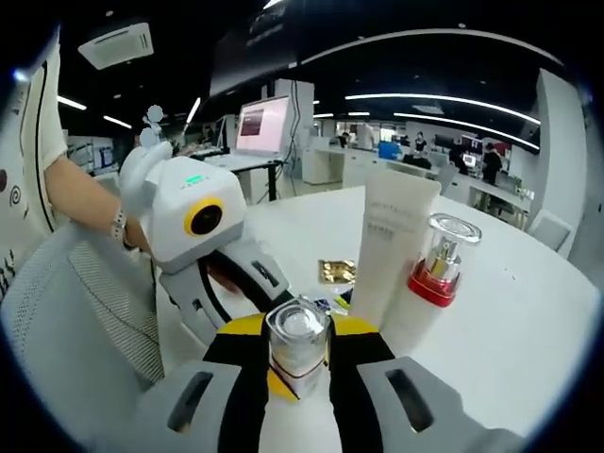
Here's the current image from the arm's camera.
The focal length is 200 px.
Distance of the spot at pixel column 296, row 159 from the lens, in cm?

402.0 cm

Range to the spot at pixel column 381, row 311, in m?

0.154 m

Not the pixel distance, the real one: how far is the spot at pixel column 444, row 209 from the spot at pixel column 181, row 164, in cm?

86.1 cm

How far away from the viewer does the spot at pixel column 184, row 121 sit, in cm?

386.6 cm

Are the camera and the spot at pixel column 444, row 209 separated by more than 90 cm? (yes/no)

no

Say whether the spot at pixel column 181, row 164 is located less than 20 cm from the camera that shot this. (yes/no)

yes

